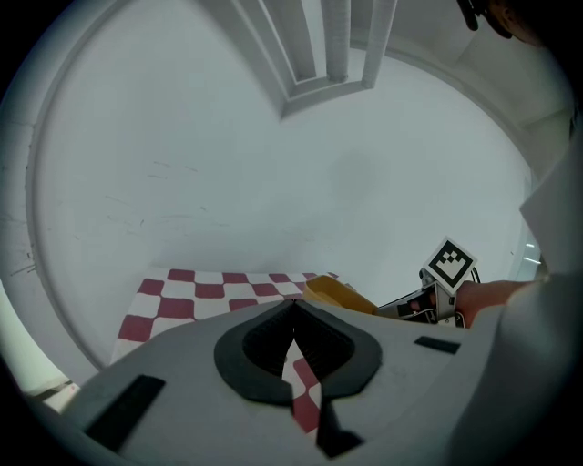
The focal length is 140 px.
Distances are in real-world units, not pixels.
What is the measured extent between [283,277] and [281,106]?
1007mm

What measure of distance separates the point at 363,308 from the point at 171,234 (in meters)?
0.580

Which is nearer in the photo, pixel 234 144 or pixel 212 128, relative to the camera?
pixel 212 128

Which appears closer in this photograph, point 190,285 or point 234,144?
point 190,285

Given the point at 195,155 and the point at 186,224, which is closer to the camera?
the point at 195,155

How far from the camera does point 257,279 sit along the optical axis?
1.563 ft

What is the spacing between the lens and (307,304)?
0.097 m

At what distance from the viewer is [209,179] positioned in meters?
0.456

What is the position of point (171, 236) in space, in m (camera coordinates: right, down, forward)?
(-0.407, 0.011, 0.375)

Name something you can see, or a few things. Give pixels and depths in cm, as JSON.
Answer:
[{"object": "red-and-white checked cloth", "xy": [196, 294], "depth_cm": 30.7}]

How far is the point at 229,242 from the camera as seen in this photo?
657mm

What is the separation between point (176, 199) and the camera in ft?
1.172

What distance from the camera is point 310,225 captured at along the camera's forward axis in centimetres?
77.5

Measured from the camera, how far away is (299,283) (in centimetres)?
54.4

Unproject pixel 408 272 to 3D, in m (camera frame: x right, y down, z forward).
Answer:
(0.694, 0.239, 0.668)

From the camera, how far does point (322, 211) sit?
75.0 centimetres

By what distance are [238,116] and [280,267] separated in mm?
814

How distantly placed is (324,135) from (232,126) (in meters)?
0.516
